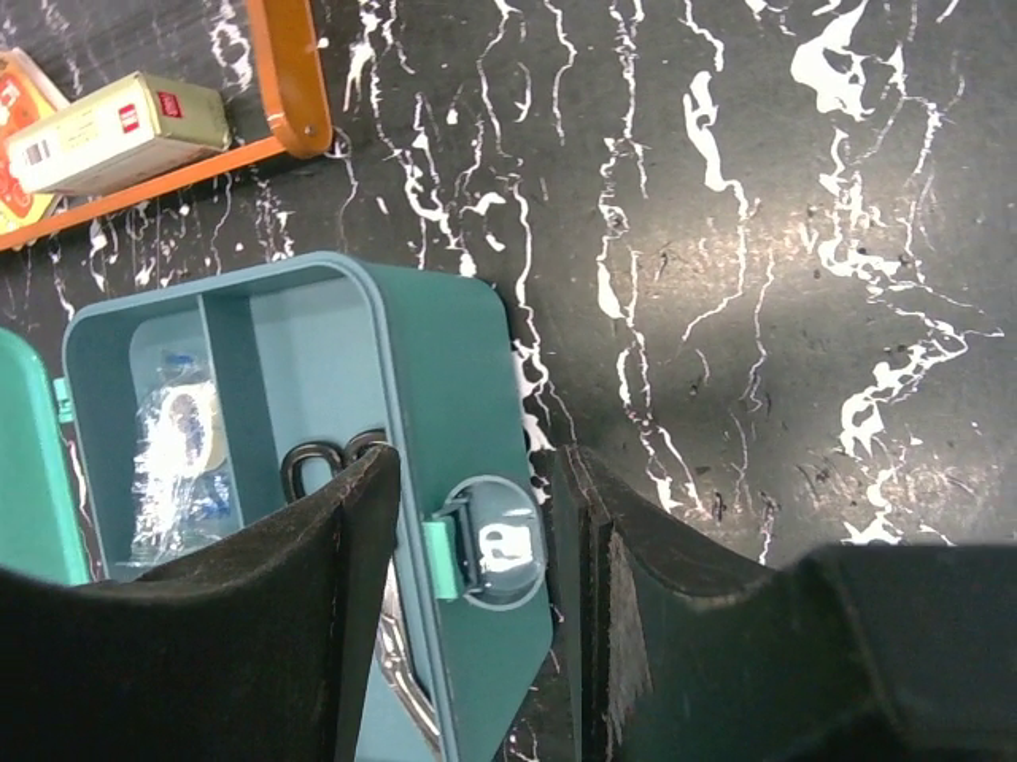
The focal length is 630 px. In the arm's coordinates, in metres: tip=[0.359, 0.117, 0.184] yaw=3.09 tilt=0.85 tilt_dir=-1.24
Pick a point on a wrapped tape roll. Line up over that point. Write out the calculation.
Wrapped tape roll: pixel (178, 429)
Where the gripper would land: (622, 387)
Error right in the picture ≈ -0.161 m
Error up in the picture ≈ -0.013 m
Picture right, in the arm's axes = (cos(yaw), sin(yaw)) = (cos(3.09), sin(3.09)) = (-0.999, 0.052)
Picture up, in the arm's axes = (-sin(yaw), cos(yaw)) = (-0.052, -0.999)
Move = error right × picture right + error up × picture up = -0.161 × (-0.999, 0.052) + (-0.013) × (-0.052, -0.999) = (0.162, 0.005) m
New position = tip + move = (0.359, 0.117) + (0.162, 0.005) = (0.521, 0.122) m
Distance to move = √(0.162² + 0.005²) = 0.162 m
Lined up already (within 0.02 m)? 0.162 ≥ 0.02, so no
